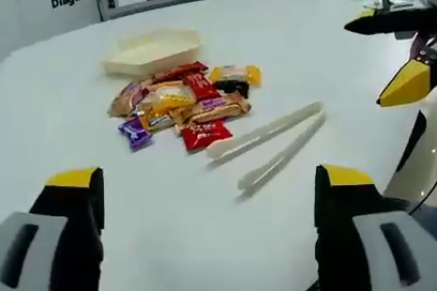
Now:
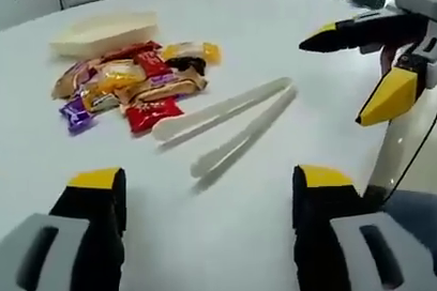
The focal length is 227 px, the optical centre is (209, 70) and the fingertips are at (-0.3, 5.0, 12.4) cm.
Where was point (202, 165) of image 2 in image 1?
[247, 180]
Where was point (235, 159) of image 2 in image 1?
[273, 175]
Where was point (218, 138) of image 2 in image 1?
[260, 157]
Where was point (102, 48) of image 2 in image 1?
[152, 69]
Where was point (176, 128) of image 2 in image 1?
[225, 148]
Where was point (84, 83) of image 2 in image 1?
[138, 103]
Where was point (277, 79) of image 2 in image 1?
[312, 104]
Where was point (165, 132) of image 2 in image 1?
[216, 151]
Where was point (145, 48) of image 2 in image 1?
[193, 70]
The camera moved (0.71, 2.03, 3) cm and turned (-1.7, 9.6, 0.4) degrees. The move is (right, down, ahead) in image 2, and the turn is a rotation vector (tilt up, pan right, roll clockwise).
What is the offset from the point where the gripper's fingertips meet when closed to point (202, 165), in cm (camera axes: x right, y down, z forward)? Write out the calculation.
Same point in image 1: (247, 180)
Lens distortion: too large to triangulate
Depth ≈ 14.0 cm
Right of the camera ≈ -0.4 cm
Down from the camera ≈ 6.2 cm
From the fingertips = (right, down, depth) - fingertips = (-0.4, 6.2, 14.0) - (-0.3, 5.0, 12.4) = (-0.1, 1.2, 1.6) cm
Between the fingers? no
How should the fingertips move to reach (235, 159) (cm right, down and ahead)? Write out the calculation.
Same point in image 1: (273, 175)
Lens distortion: too large to triangulate
Depth ≈ 14.5 cm
Right of the camera ≈ 1.7 cm
Down from the camera ≈ 6.1 cm
From the fingertips = (right, down, depth) - fingertips = (1.7, 6.1, 14.5) - (-0.3, 5.0, 12.4) = (2.0, 1.1, 2.1) cm
Between the fingers? no
